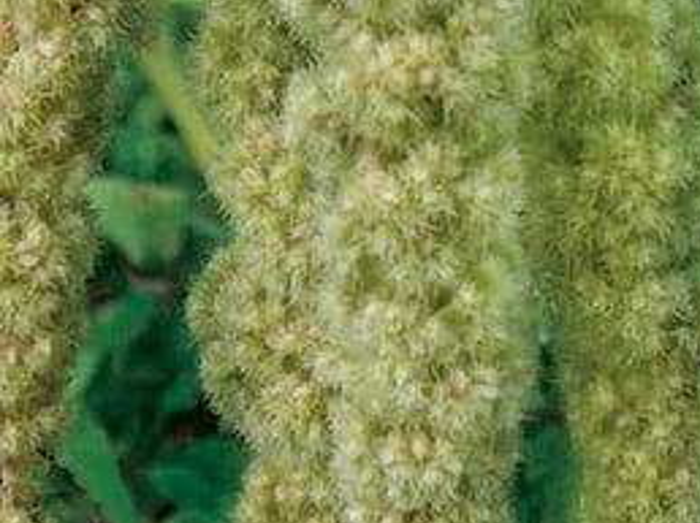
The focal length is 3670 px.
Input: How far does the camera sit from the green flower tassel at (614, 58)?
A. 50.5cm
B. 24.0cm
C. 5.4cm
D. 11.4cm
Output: A
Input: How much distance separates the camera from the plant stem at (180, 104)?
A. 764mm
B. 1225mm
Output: A
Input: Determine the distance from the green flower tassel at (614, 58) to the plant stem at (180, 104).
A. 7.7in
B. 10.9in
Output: B
